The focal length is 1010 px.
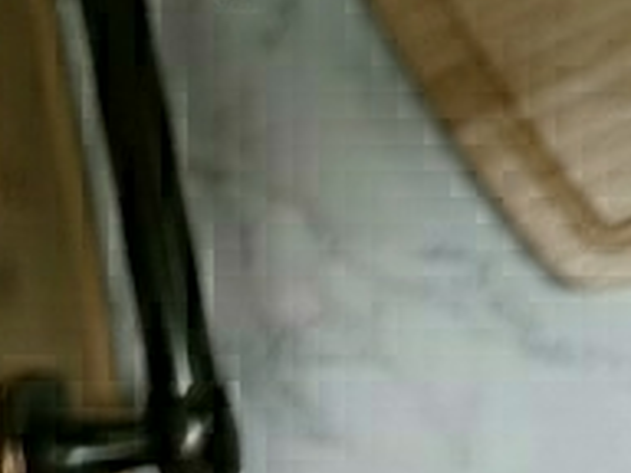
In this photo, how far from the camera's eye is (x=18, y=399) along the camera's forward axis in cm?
29.3

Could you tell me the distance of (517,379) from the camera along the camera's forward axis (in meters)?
0.378

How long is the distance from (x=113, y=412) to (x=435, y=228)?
0.139 meters

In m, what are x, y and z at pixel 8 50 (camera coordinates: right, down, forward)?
(-0.106, -0.064, 0.346)

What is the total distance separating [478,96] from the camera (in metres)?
0.367

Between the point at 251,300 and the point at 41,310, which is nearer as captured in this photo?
the point at 41,310

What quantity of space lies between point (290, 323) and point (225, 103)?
0.089 m

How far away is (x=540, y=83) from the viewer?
0.366 meters

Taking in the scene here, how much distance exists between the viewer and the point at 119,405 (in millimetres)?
390

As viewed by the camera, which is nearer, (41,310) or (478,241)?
(41,310)

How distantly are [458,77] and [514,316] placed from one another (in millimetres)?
91

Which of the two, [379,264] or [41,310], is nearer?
[41,310]

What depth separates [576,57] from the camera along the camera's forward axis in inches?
14.35

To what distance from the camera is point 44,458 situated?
293mm

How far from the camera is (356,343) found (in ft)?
1.264

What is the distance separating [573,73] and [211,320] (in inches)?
6.42

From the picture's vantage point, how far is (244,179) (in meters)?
0.392

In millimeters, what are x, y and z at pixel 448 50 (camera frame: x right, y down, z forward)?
(49, -68, 369)

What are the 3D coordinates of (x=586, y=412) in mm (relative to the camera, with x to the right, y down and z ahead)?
(98, 64, 375)

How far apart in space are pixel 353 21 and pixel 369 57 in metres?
0.016

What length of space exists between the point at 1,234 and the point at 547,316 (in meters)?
0.196
